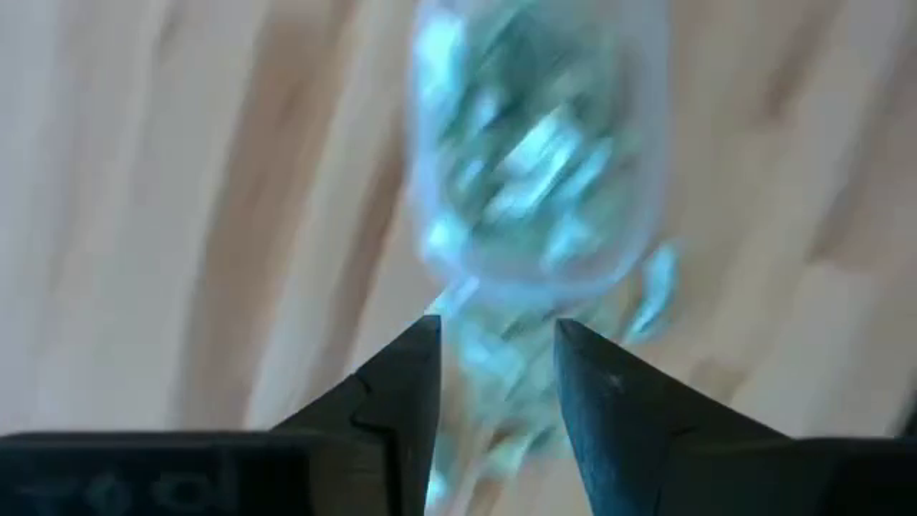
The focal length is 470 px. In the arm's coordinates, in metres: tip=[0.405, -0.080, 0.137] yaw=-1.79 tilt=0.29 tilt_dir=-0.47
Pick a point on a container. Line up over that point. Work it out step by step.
Container: pixel (538, 158)
Going straight down, the gripper lands at: (464, 283)
Error right in the image ≈ 0.037 m
Error up in the image ≈ 0.064 m
Image right, in the arm's axes = (cos(yaw), sin(yaw)) = (cos(-1.79), sin(-1.79)) = (-0.217, -0.976)
Image up, in the arm's axes = (-sin(yaw), cos(yaw)) = (0.976, -0.217)
Move = error right × image right + error up × image up = 0.037 × (-0.217, -0.976) + 0.064 × (0.976, -0.217) = (0.054, -0.050) m
Target = tip + move = (0.405, -0.080) + (0.054, -0.050) = (0.459, -0.130) m
Length of the move = √(0.054² + (-0.050)²) = 0.074 m
Already lined up (within 0.02 m)? 0.074 ≥ 0.02, so no
